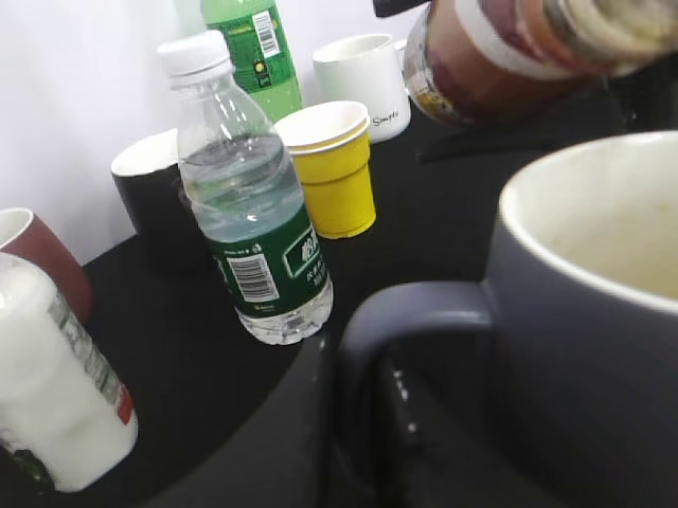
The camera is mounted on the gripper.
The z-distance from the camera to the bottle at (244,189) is 25.6 cm.
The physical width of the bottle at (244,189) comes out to 5.5 cm.
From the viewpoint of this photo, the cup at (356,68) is 49.0 cm away.
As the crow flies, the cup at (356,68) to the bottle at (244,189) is 27.7 cm.
